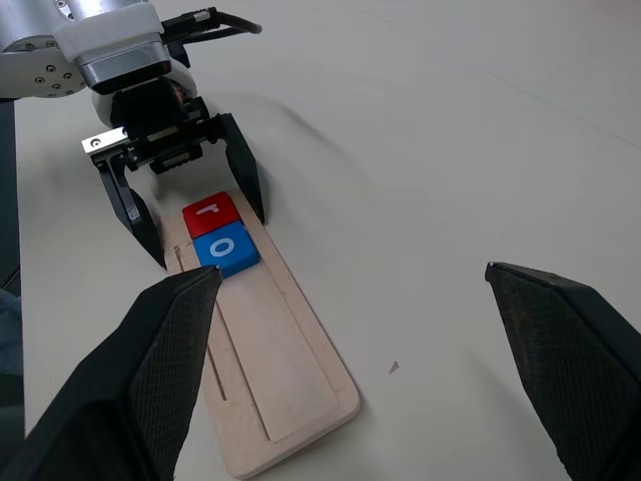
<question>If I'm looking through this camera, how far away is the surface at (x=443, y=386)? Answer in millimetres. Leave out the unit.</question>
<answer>184</answer>
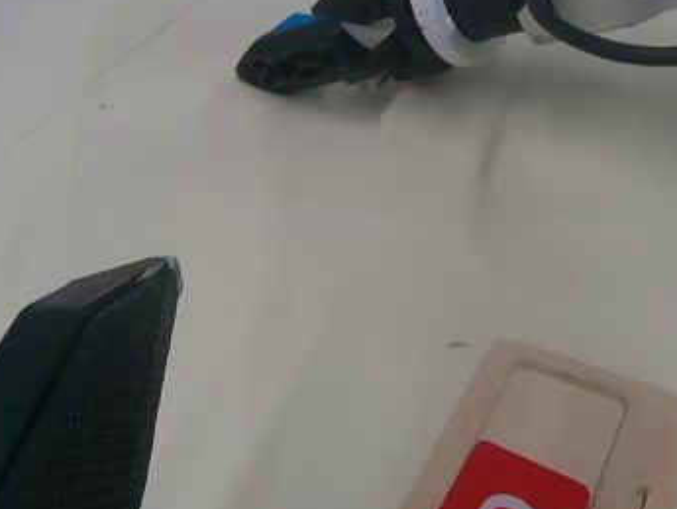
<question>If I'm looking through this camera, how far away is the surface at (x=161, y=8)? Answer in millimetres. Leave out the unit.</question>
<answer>451</answer>
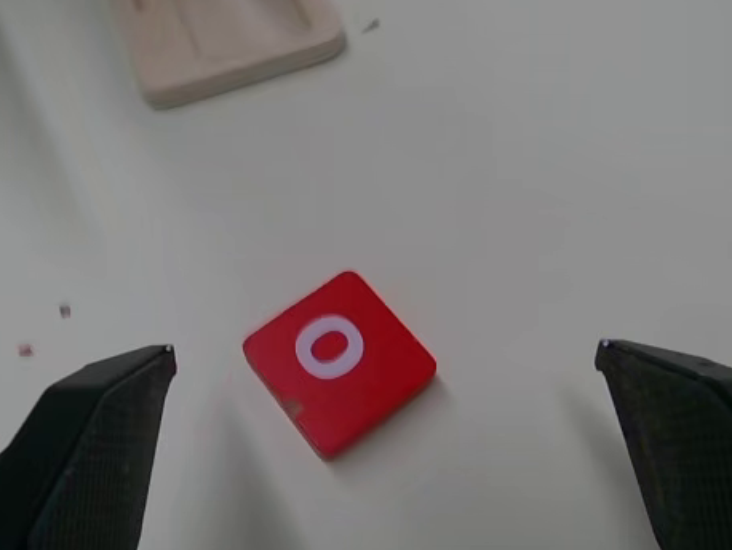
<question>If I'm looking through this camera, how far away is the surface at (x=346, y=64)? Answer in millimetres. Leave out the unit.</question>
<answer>197</answer>
